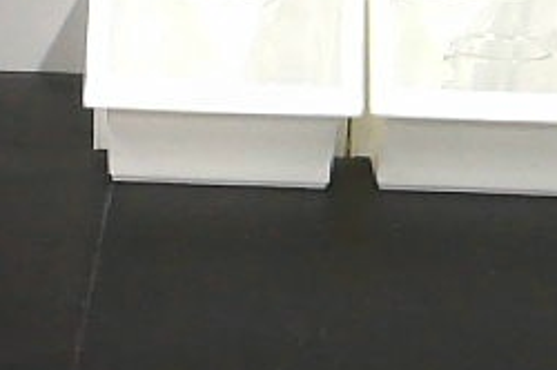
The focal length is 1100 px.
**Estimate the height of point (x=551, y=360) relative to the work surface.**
About 0mm

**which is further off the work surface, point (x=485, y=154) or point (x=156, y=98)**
Point (x=156, y=98)

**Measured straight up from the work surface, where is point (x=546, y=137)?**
About 39mm

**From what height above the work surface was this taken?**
About 253mm

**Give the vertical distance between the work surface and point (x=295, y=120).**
About 44mm

